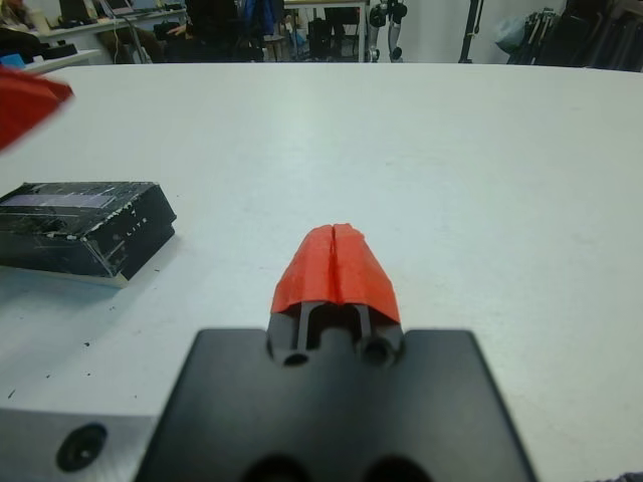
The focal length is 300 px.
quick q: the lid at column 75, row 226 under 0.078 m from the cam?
nope
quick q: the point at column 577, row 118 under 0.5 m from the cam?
yep
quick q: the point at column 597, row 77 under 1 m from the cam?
yep
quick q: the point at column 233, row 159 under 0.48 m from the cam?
yep
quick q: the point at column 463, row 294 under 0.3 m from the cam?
yep
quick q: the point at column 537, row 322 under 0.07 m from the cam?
nope
